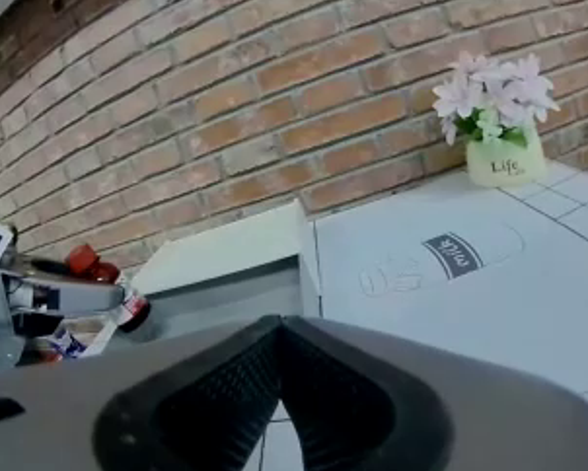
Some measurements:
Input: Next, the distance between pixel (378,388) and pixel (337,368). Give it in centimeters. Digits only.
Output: 1.6
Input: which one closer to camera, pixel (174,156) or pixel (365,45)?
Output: pixel (365,45)
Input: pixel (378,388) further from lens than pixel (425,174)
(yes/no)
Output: no
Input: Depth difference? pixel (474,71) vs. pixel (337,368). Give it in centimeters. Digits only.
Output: 29.6
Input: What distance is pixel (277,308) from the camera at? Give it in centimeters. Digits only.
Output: 36.5
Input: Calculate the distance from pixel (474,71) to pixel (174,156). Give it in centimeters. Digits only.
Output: 55.9
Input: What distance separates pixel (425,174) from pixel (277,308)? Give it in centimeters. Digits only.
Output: 37.0
